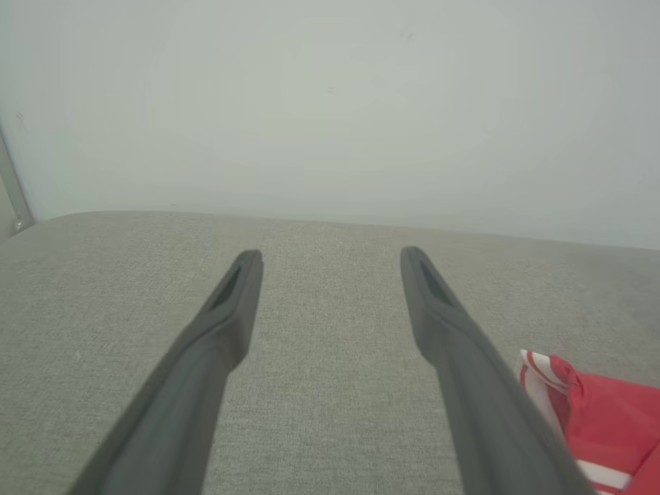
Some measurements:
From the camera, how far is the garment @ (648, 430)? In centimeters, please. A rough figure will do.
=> 20 cm.
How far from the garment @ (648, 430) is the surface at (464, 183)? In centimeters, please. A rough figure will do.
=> 50 cm.
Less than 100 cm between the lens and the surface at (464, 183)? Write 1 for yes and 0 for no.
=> 1
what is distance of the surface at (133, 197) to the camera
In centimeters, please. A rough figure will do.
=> 68 cm.
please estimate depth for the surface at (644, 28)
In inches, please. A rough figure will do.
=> 20 in.
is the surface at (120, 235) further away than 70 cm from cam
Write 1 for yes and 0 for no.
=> 0
